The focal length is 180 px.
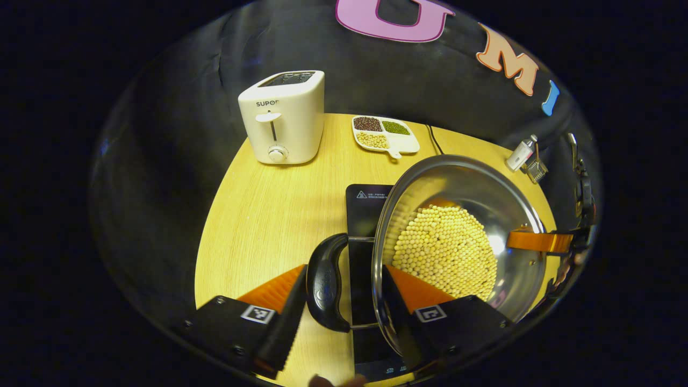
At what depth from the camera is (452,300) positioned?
66 millimetres

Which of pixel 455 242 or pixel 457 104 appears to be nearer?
pixel 455 242

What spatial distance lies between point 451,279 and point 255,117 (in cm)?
35.8

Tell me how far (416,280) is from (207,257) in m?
0.263

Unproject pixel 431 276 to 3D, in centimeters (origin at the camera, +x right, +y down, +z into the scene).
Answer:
(9.9, 10.3, 15.7)

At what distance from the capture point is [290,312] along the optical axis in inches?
2.93

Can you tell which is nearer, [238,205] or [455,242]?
[455,242]

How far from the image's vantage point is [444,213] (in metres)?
0.203

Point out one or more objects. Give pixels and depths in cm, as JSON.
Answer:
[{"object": "white toaster", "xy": [282, 115], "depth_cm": 20.6}, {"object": "steel pot", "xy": [462, 183], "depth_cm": 18.2}, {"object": "round wooden table", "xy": [258, 215], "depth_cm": 23.2}, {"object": "black induction cooktop", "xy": [365, 204], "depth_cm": 21.2}]

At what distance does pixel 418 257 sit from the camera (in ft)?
0.559

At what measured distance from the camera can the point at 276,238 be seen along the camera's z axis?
216mm

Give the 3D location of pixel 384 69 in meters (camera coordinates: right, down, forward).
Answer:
(0.104, -0.372, 0.319)

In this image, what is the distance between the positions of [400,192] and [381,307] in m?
0.101

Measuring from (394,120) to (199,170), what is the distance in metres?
0.580

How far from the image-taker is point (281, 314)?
2.69 inches

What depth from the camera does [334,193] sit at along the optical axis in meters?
0.274

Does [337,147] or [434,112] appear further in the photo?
[434,112]

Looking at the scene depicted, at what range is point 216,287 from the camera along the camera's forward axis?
0.503 ft
